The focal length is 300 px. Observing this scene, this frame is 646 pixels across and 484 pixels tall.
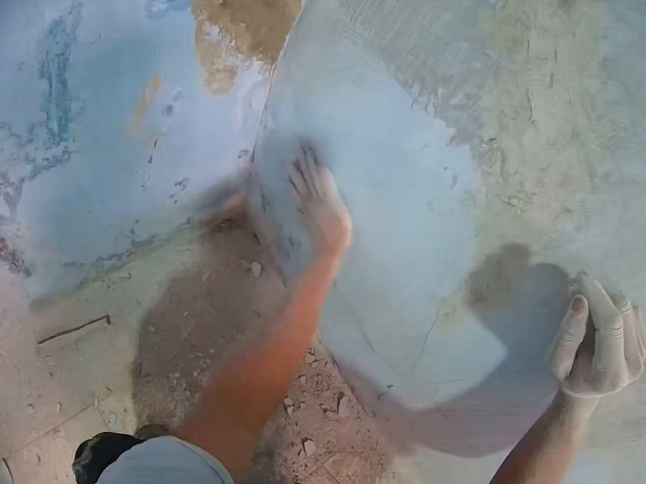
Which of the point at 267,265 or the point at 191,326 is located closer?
the point at 191,326

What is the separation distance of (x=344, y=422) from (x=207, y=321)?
0.413 meters

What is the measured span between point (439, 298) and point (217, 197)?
0.539m

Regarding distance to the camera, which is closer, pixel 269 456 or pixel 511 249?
pixel 511 249

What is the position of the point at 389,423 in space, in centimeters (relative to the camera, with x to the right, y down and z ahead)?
(14.0, 41.3, 58.7)

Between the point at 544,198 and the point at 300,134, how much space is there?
0.351 metres

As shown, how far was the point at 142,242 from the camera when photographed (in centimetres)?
64.6

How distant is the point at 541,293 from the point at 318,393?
0.579 meters

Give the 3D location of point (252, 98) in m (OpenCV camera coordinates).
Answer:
(-0.130, -0.250, 0.474)

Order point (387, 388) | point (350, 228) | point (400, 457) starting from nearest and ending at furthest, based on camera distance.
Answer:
point (350, 228) < point (387, 388) < point (400, 457)

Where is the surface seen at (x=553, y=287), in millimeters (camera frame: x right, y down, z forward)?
(216, 39, 222)

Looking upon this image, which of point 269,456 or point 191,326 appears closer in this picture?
point 269,456

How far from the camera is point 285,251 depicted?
663 millimetres

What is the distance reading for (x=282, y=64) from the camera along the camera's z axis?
0.422 meters

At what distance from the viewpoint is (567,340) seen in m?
0.160

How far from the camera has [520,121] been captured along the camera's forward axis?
20.2cm

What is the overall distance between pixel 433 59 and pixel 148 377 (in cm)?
75.4

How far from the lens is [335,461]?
1.916 feet

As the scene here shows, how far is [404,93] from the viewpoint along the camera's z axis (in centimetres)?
28.5

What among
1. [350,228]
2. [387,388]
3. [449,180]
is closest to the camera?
[449,180]

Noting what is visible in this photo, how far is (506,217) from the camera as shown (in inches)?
9.66

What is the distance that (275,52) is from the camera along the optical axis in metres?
0.407

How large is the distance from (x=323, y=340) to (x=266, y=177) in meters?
0.394
